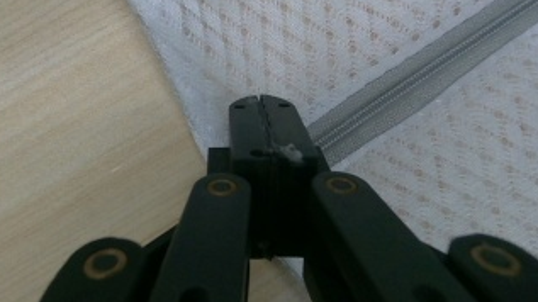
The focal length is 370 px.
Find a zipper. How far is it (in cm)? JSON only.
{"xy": [404, 89], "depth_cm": 12.1}
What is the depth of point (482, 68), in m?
0.125
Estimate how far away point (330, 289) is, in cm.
6.9
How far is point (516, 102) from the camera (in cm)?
12.5
